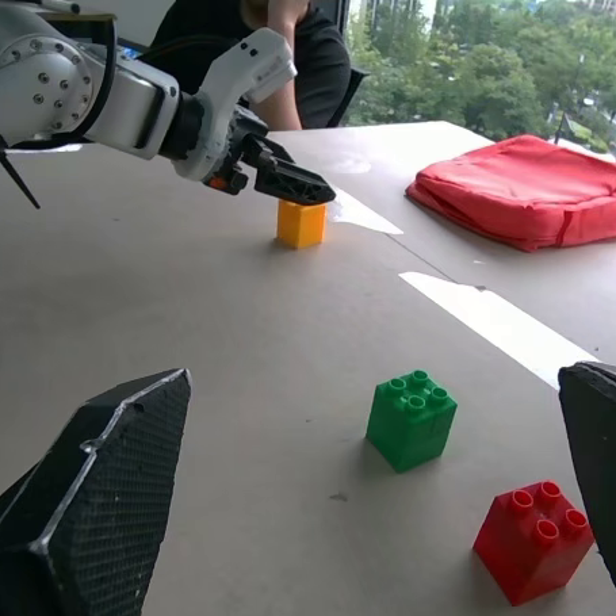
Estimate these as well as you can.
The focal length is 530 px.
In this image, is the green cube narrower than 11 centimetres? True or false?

true

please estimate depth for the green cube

26 centimetres

